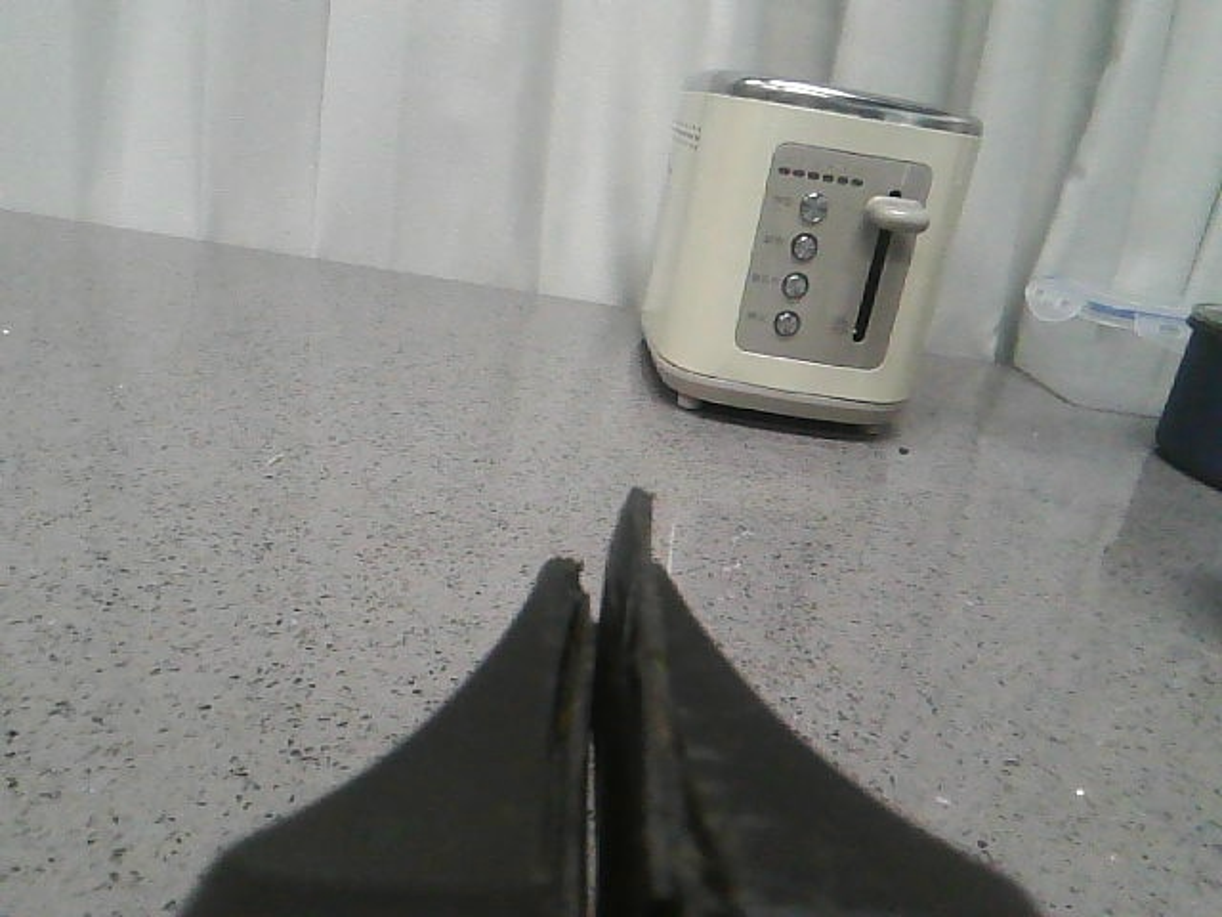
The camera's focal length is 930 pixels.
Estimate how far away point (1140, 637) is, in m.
0.360
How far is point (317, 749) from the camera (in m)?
0.235
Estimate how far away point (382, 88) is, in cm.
71.8
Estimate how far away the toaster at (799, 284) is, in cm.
47.5
